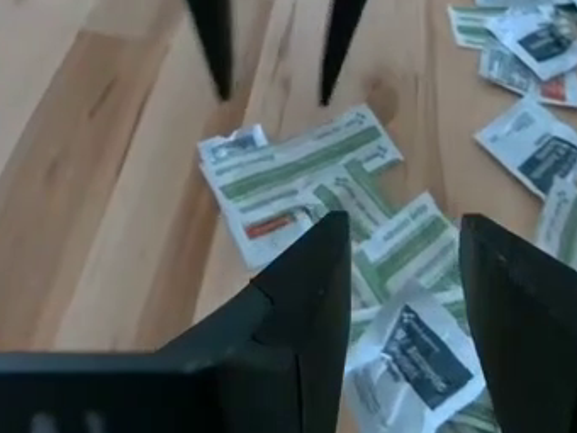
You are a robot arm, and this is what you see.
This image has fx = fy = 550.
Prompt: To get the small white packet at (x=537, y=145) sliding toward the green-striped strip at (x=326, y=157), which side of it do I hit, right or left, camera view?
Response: right

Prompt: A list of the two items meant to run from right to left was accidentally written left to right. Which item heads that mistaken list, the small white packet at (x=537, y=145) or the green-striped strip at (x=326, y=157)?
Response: the green-striped strip

